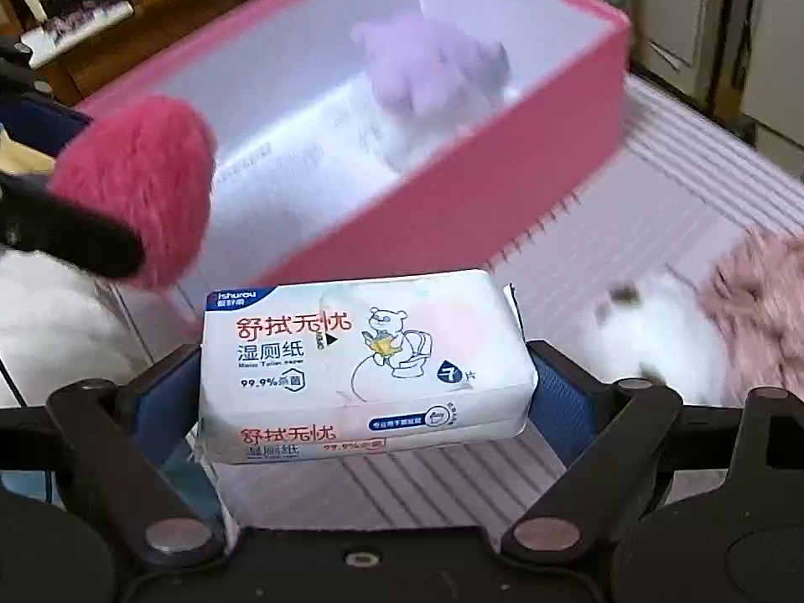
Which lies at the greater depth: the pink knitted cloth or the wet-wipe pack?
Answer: the pink knitted cloth
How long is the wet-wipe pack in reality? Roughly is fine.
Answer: approximately 75 millimeters
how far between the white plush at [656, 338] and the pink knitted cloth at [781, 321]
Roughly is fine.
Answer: approximately 68 millimeters
